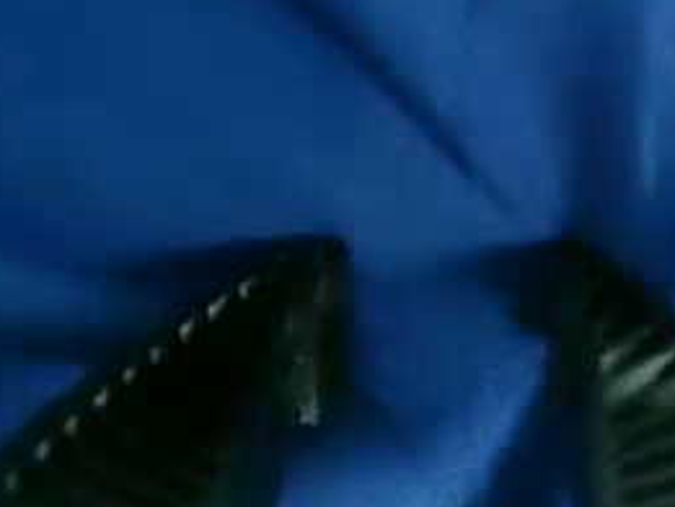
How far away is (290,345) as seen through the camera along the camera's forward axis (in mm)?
117

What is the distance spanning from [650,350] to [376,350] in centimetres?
3.5

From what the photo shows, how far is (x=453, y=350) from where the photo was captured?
134 millimetres

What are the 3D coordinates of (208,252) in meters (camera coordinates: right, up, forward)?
(-0.014, 0.000, 0.128)

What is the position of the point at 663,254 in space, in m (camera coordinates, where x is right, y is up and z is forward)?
(0.035, 0.000, 0.126)

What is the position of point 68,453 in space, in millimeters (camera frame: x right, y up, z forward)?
(-22, -16, 100)

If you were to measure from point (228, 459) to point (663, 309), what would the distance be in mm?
45

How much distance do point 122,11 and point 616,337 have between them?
0.058m

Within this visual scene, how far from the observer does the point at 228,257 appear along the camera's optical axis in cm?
12.9

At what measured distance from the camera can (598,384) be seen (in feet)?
0.346

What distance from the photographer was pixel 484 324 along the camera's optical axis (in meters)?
0.133

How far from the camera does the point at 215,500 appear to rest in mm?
97

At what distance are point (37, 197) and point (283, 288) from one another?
0.090 ft

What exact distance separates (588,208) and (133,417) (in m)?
0.053

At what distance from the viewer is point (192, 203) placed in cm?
12.6

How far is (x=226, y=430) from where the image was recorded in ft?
0.344

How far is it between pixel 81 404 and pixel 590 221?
0.057m

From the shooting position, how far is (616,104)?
120mm
